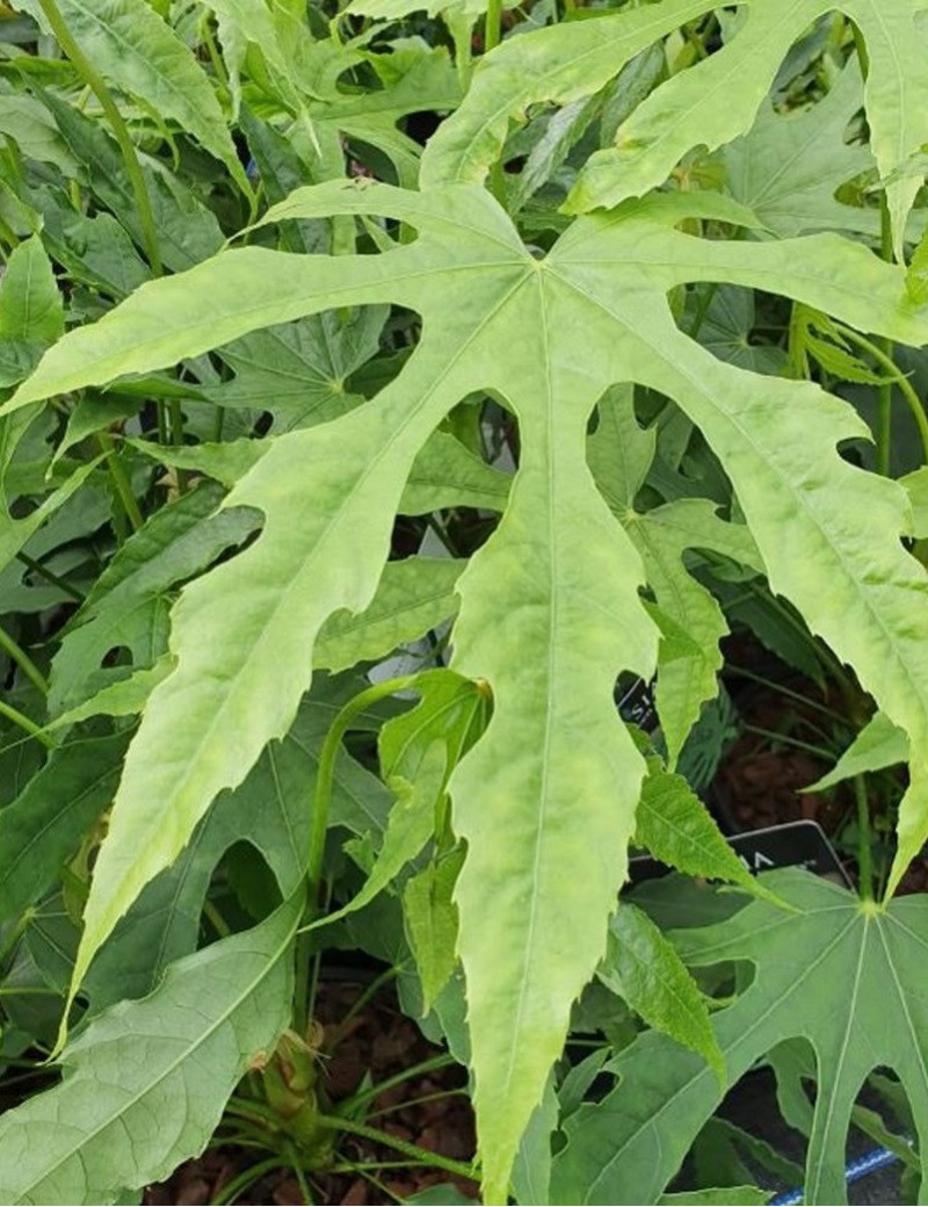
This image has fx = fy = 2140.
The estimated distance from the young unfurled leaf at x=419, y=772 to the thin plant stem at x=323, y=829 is 6.5 cm.
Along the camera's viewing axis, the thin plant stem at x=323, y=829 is 74.9 cm out.
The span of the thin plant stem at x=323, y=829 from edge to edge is 0.6 cm.
